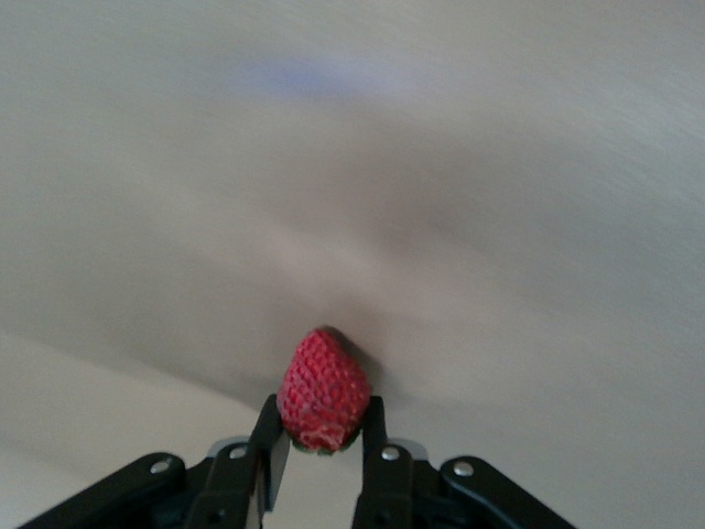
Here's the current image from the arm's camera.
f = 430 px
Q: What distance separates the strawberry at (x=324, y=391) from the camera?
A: approx. 135 millimeters
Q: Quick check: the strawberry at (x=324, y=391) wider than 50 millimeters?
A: no
